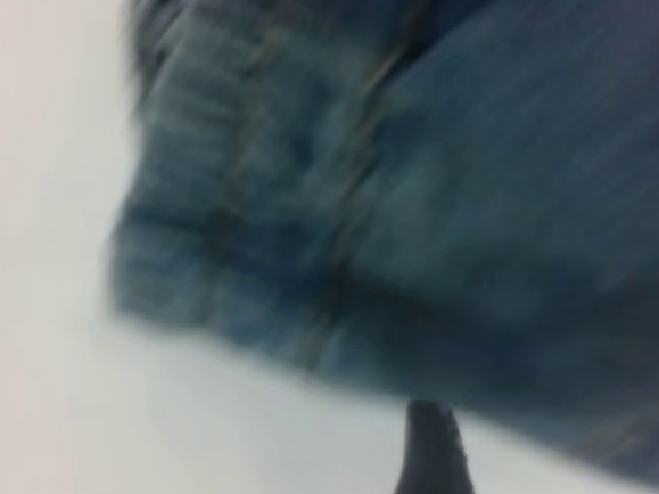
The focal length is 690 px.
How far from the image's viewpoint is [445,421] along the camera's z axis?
119 millimetres

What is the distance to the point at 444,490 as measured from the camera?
0.09m

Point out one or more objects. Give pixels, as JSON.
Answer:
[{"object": "denim", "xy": [449, 189]}]

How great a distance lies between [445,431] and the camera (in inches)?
4.42

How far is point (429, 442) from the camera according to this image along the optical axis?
0.355 ft

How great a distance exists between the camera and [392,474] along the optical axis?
24.2 centimetres
